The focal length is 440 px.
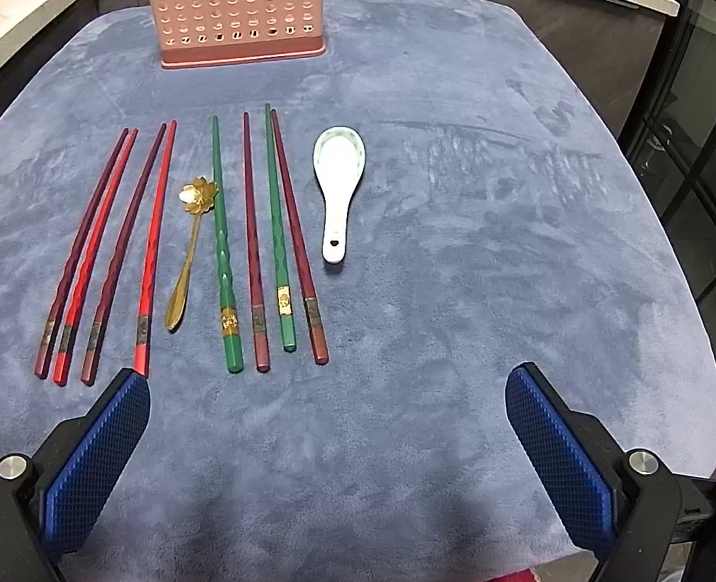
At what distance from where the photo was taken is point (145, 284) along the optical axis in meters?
0.254

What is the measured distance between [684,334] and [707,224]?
0.888 metres

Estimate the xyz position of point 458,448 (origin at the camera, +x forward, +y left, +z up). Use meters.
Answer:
(0.214, -0.052, -0.082)

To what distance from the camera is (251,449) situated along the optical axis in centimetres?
21.0

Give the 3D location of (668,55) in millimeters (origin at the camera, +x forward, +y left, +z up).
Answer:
(795, -815, 572)

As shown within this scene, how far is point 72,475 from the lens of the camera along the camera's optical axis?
0.067 metres

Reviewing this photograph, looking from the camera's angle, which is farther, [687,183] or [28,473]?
[687,183]

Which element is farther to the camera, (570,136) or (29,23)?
(29,23)

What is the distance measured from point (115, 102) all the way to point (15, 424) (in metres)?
0.331

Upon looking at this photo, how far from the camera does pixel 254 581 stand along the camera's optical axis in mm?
173

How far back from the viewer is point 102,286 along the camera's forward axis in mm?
257

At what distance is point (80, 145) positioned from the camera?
334 mm

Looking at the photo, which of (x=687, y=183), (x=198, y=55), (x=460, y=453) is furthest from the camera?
(x=687, y=183)

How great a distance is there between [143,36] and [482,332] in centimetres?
54.7

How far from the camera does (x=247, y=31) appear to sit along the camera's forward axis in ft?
1.264

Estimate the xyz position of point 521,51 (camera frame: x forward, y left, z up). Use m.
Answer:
(0.465, -0.210, 0.293)

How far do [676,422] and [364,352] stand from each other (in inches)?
8.25

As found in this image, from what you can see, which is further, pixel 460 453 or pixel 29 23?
pixel 29 23

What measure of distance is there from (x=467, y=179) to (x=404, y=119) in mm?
86

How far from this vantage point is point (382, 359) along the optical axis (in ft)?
0.793

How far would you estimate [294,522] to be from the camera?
190mm

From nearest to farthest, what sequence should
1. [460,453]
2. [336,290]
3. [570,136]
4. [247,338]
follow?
1. [460,453]
2. [247,338]
3. [336,290]
4. [570,136]
